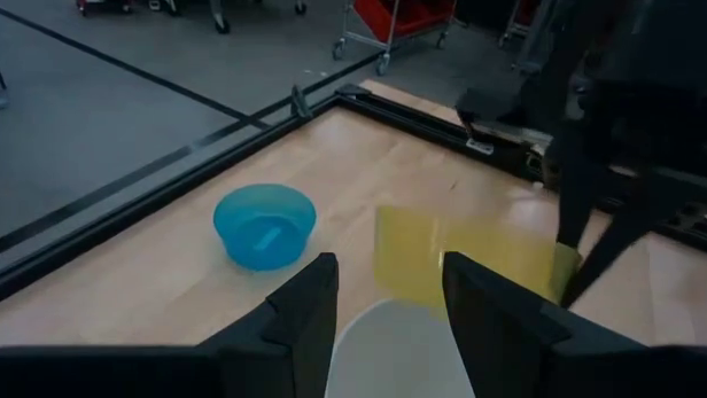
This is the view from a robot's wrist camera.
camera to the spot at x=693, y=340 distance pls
The distance from the camera to the spot at x=693, y=340 is 17.2 in.
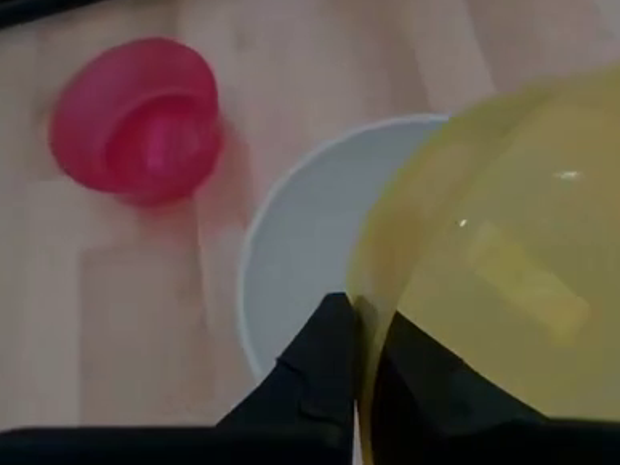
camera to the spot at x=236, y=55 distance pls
The distance from the camera to the spot at x=236, y=55 is 15.8 in.
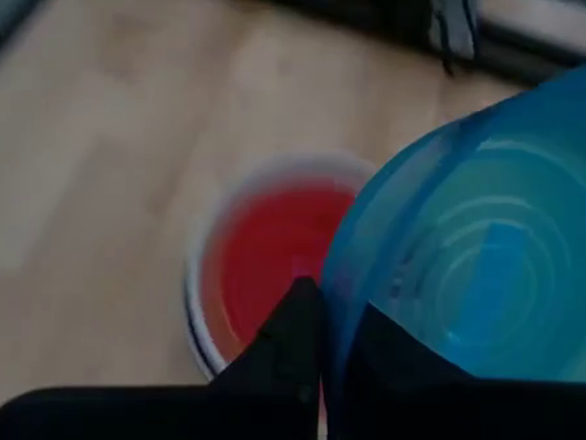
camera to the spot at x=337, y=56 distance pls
The distance from the camera to the spot at x=337, y=56 is 17.9 in.
